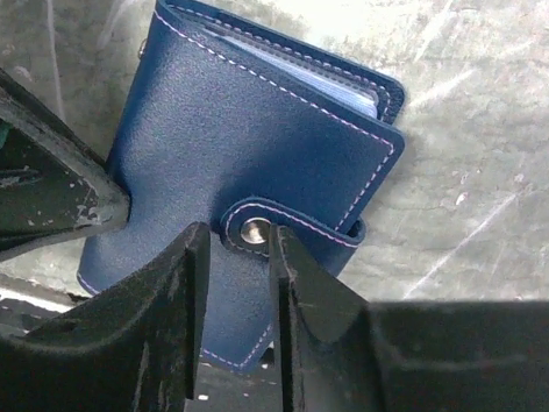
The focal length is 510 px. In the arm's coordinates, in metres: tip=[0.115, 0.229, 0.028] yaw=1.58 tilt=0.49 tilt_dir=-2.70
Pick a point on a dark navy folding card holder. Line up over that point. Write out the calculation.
Dark navy folding card holder: at (257, 144)
Spot straight below the gripper: (240, 233)
Offset right in the image ~ 0.004 m
Offset up in the image ~ 0.028 m
Image right, in the arm's axes = (cos(yaw), sin(yaw)) = (cos(1.58), sin(1.58)) = (-0.009, 1.000)
Image up, in the arm's axes = (-sin(yaw), cos(yaw)) = (-1.000, -0.009)
Move = offset right * image right + offset up * image up = 0.004 * (-0.009, 1.000) + 0.028 * (-1.000, -0.009) = (-0.028, 0.004) m
Target = tip + move = (0.115, 0.229) + (-0.028, 0.004) = (0.087, 0.233) m
Distance to move = sqrt((-0.028)**2 + 0.004**2) = 0.028 m
Already lined up (within 0.02 m)? 0.028 >= 0.02, so no
